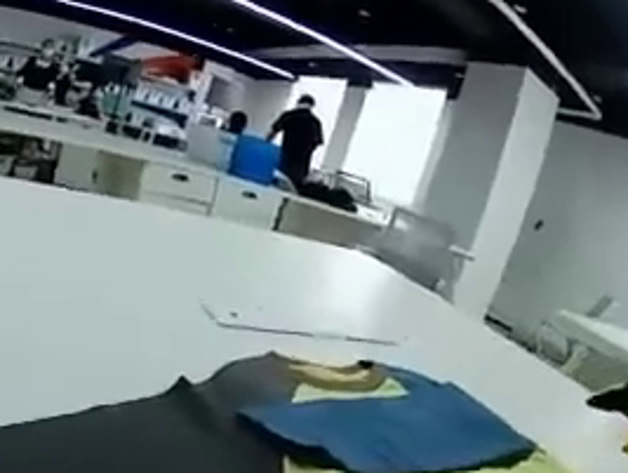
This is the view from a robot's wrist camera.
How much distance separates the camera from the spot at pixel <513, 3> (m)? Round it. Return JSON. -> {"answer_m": 3.4}
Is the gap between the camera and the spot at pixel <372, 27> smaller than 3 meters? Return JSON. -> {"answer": false}
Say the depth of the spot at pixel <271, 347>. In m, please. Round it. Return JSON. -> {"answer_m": 0.5}
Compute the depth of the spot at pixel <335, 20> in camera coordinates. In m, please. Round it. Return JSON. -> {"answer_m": 5.2}
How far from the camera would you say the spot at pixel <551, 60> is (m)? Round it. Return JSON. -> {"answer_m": 3.9}
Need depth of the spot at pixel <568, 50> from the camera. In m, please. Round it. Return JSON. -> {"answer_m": 3.8}
